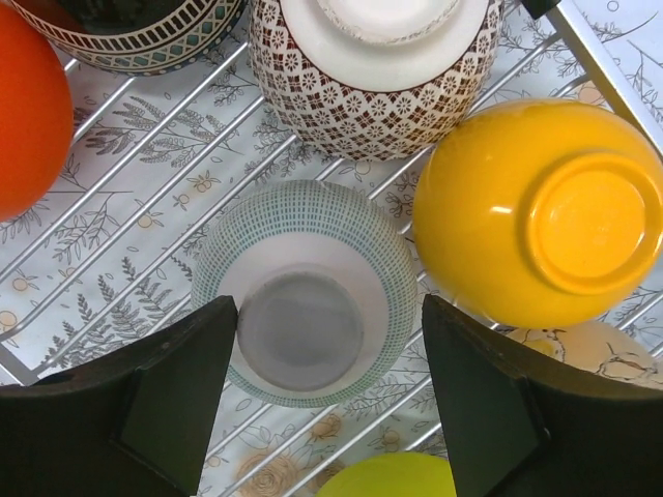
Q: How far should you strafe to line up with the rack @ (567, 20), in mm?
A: 99 right
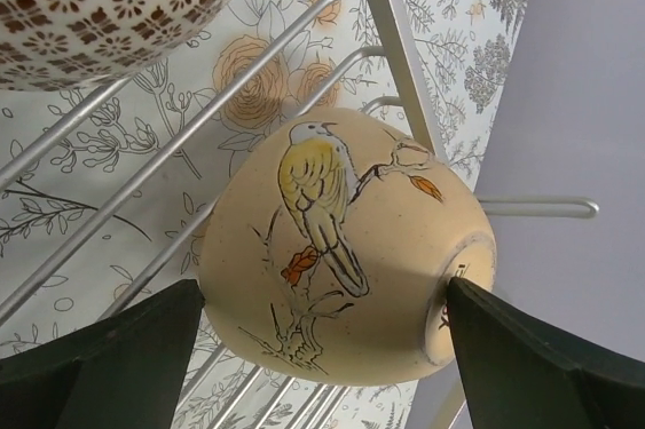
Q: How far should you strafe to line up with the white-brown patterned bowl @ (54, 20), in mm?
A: 41 left
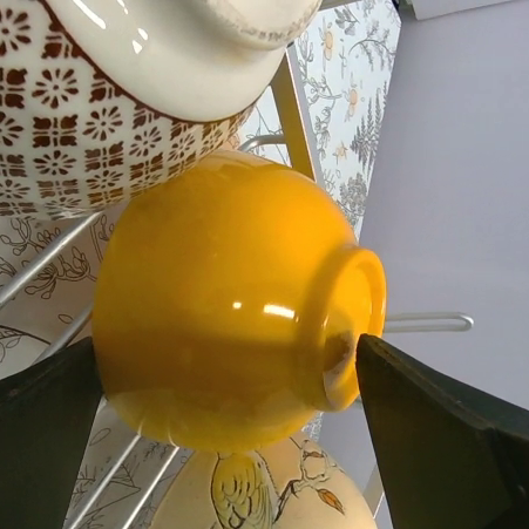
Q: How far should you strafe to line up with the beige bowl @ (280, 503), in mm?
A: 19 right
